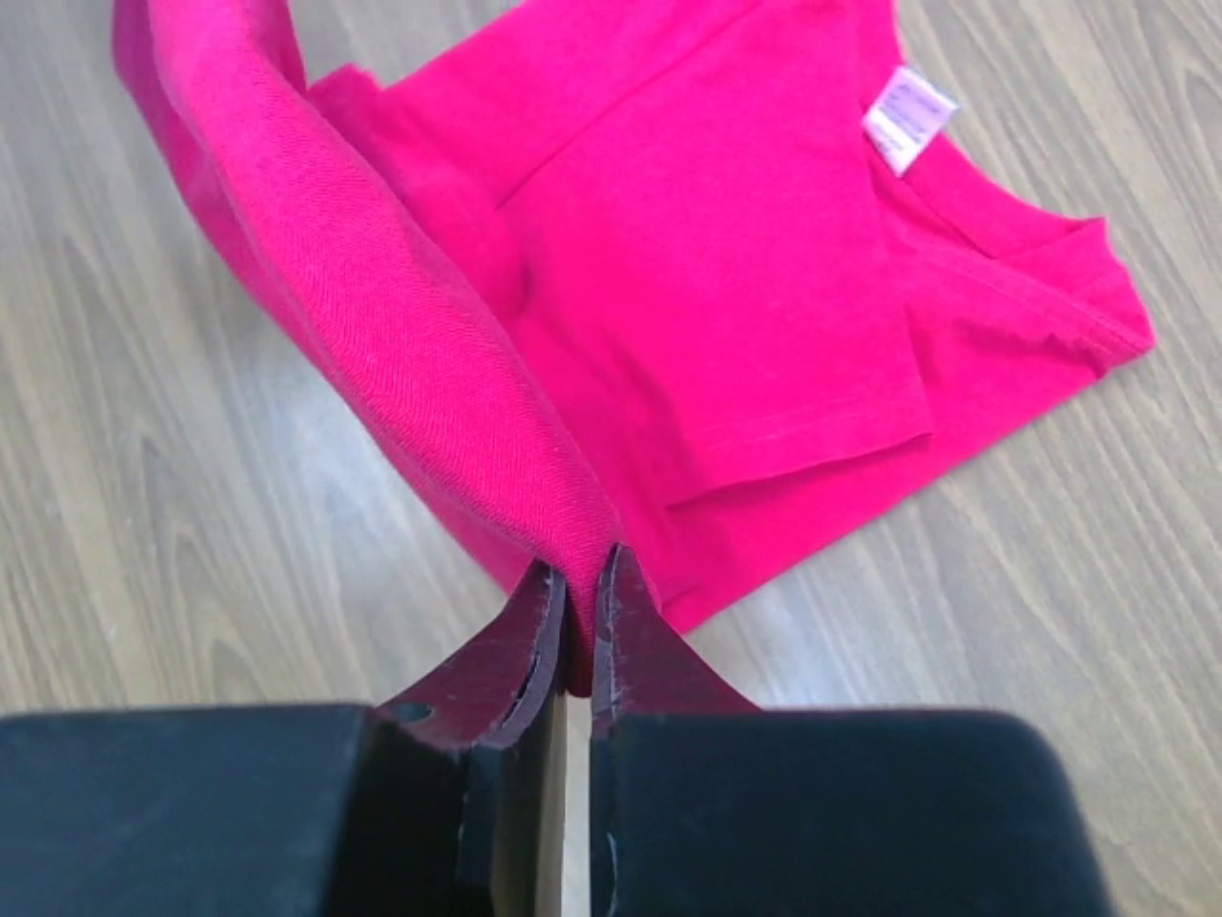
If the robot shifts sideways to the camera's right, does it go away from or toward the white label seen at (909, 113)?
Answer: toward
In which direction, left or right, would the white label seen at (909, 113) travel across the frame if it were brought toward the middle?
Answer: left
